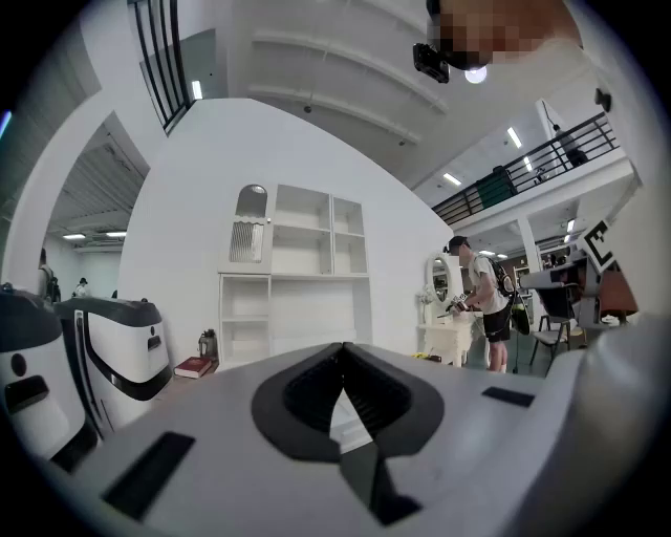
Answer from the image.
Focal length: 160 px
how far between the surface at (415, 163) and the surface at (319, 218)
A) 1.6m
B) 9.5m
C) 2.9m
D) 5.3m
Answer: D
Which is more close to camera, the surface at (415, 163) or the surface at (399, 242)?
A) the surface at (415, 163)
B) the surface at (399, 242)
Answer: B
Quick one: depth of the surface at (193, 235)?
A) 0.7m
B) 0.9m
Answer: B
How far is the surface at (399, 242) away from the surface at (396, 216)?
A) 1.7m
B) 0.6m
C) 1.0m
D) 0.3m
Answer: D
